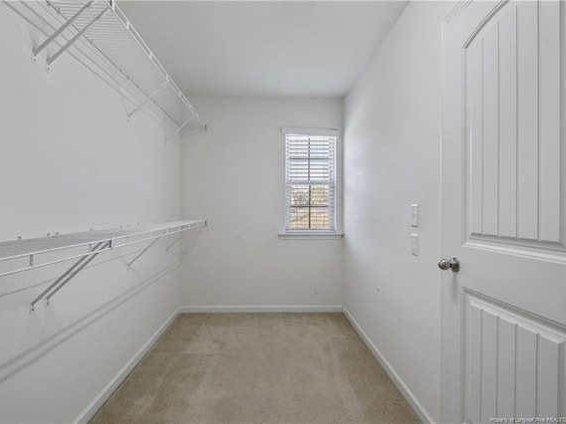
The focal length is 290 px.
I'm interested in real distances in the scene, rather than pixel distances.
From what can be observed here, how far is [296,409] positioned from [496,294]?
133cm

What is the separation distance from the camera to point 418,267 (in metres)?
1.72

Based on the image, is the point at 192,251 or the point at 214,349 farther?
the point at 192,251

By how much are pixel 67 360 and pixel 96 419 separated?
489 millimetres

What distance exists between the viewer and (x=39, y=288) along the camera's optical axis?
1.24 metres

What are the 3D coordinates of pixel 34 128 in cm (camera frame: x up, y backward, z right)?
(35, -120, -104)

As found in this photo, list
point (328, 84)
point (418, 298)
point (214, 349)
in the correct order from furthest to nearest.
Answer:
point (328, 84) → point (214, 349) → point (418, 298)

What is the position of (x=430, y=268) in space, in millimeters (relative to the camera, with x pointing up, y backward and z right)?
(-303, -1583, 796)

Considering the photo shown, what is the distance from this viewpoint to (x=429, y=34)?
1.59m

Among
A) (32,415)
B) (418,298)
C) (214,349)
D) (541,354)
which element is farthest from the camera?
(214,349)

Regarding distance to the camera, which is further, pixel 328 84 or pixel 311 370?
pixel 328 84

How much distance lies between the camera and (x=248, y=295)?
339 cm

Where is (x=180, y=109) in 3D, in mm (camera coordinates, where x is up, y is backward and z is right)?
(1169, -3309, -1171)

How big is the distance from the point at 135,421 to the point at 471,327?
181 cm

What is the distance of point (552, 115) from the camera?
86 cm

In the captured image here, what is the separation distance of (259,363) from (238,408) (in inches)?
20.2

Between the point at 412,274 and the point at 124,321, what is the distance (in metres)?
1.95

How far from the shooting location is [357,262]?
2.93 m

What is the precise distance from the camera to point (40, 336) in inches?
49.2

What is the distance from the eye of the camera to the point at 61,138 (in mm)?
1356

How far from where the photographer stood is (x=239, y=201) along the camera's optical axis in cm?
338

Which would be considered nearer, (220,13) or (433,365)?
(433,365)

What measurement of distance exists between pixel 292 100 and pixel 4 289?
3.05 metres
